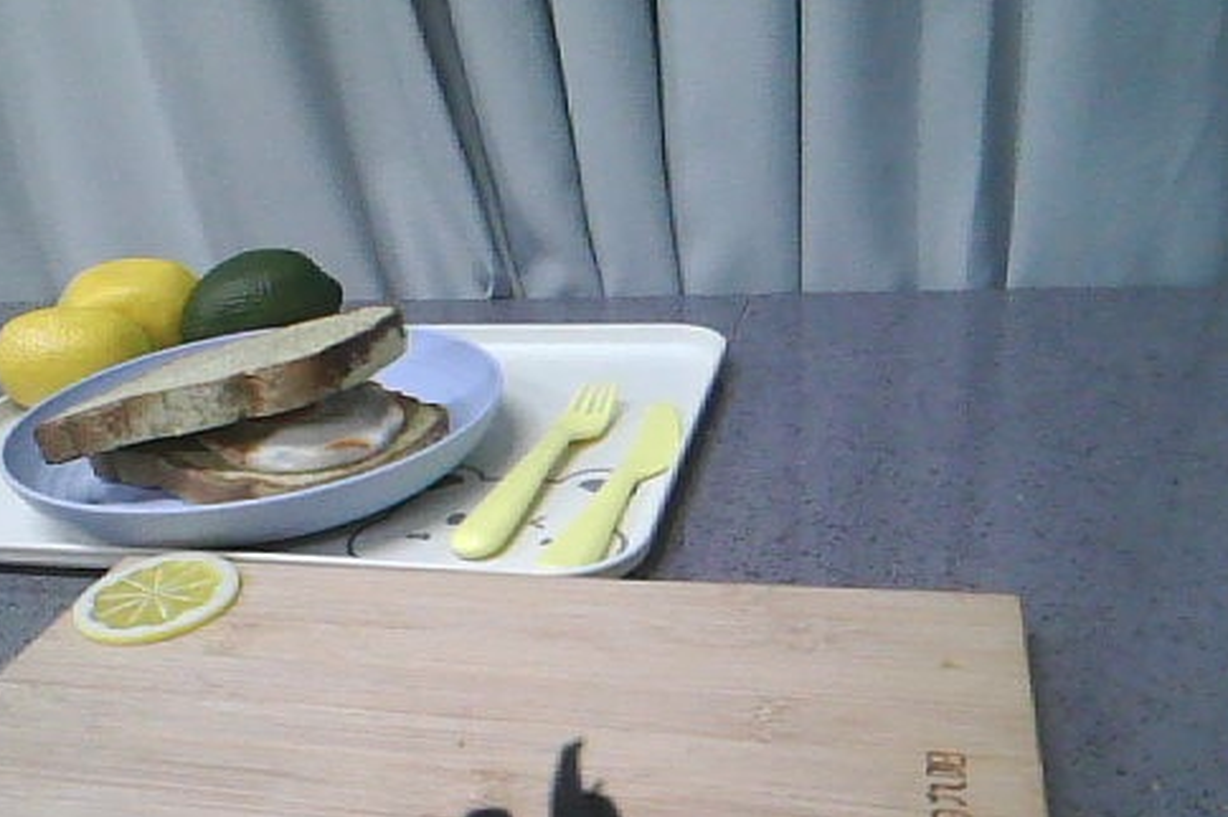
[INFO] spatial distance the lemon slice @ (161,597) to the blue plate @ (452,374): 20.5 cm
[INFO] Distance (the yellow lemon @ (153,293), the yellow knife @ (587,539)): 36.0 cm
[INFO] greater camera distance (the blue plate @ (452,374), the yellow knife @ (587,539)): the blue plate
